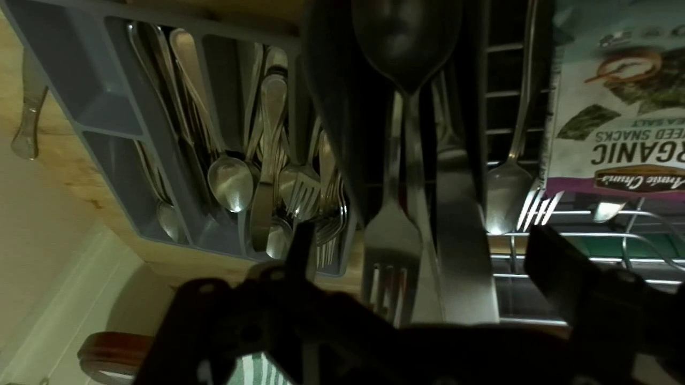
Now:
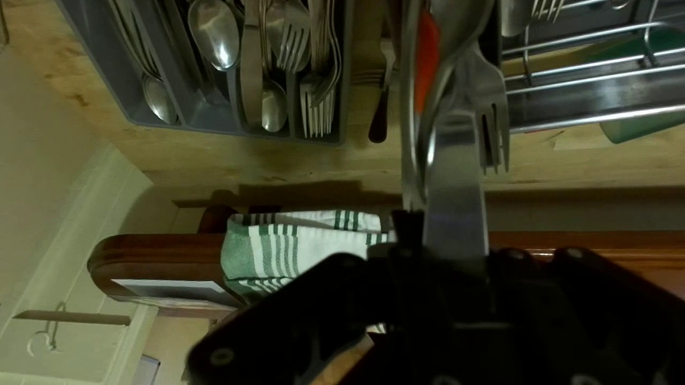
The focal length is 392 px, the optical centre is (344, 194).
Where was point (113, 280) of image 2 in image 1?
[101, 371]
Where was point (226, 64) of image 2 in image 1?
[237, 208]
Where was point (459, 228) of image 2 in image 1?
moved
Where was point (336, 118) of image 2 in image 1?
[338, 257]
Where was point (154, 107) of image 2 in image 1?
[164, 225]
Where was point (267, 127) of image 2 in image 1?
[271, 255]
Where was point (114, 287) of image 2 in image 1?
[101, 376]
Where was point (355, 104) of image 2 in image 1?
[356, 239]
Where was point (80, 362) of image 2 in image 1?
out of view
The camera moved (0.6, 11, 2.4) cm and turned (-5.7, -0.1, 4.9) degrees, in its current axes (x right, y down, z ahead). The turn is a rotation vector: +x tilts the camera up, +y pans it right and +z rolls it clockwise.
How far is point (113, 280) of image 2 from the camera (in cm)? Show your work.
Same point in image 1: (101, 371)
Lens distortion: small
Without the rotation = (101, 371) rotated by (5.7, 0.1, -4.9) degrees = (126, 345)
Parallax in y = 345 − 280 = 65 px
Pixels from centre = 345 − 194 = 151 px
Depth = (focal length × move down − pixels from centre × move ahead) / parallax = (392 × 11 − 151 × 2.4) / 65 = (4312 − 362.4) / 65 = 3949.6 / 65 = 60.8 cm
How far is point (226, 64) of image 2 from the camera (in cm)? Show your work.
Same point in image 1: (237, 208)
Lens distortion: small
Without the rotation = (237, 208) rotated by (5.7, 0.1, -4.9) degrees = (238, 178)
Parallax in y = 178 − 64 = 114 px
Pixels from centre = 178 − 194 = -16 px
Depth = (focal length × move down − pixels from centre × move ahead) / parallax = (392 × 11 − (-16) × 2.4) / 114 = (4312 − (-38.4)) / 114 = 4350.4 / 114 = 38.2 cm
